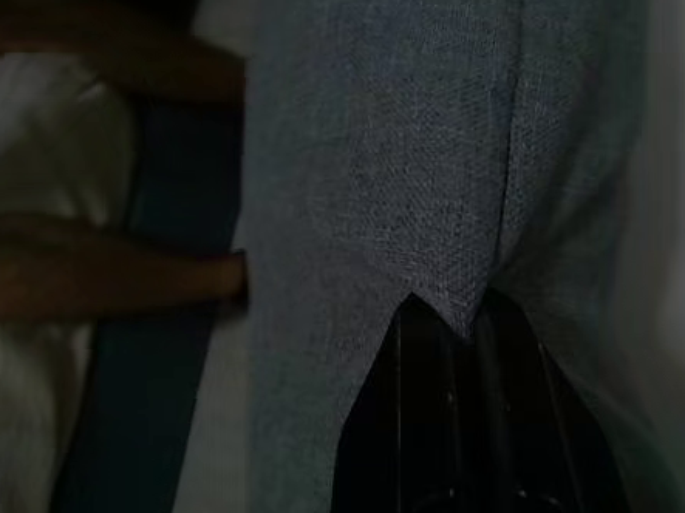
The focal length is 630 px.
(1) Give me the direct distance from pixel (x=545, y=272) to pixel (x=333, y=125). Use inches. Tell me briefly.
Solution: approx 1.9 inches
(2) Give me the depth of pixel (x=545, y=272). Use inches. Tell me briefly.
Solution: I'd say 4.5 inches.
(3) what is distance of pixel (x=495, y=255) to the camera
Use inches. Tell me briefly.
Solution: Roughly 3.8 inches.
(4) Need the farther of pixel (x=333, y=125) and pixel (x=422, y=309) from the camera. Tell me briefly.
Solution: It's pixel (x=333, y=125).
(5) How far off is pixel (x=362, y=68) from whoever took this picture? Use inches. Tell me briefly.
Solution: Pixel (x=362, y=68) sits about 4.6 inches away.
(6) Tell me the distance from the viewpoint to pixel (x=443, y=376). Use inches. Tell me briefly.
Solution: 3.2 inches or so.
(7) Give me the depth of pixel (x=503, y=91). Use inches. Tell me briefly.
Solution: About 4.0 inches from the camera.
